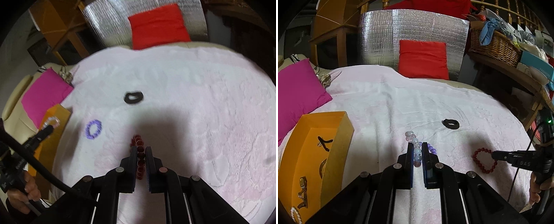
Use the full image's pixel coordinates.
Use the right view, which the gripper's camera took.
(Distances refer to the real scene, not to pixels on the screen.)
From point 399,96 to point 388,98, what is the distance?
4.3 centimetres

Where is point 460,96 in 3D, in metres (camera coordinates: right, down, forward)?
(0.209, -0.101, 0.458)

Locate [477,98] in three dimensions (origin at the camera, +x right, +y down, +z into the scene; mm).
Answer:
(316, -105, 474)

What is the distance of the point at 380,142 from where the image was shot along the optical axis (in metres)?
0.240

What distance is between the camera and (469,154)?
22.5 centimetres

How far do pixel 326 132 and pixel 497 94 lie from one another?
121.1cm

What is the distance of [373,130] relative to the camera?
0.266m

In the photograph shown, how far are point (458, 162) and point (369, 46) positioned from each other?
3.536 feet

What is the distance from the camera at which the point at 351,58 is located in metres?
0.704

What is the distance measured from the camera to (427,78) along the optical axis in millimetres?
729

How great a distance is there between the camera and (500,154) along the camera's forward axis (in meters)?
0.163

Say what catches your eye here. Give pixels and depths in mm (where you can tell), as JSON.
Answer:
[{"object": "wicker basket", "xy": [494, 46]}, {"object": "red cushion", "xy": [423, 59], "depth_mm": 730}, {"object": "pearl strand", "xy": [294, 213]}, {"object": "pink cushion", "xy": [297, 96]}, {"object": "open orange box", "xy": [315, 151]}, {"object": "watch", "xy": [302, 183]}]

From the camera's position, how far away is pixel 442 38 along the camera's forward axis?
73.3 cm

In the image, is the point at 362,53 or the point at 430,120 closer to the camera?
the point at 430,120

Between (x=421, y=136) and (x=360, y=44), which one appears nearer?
(x=421, y=136)

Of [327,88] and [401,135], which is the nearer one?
[401,135]

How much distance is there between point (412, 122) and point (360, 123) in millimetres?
155

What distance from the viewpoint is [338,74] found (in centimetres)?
46.5
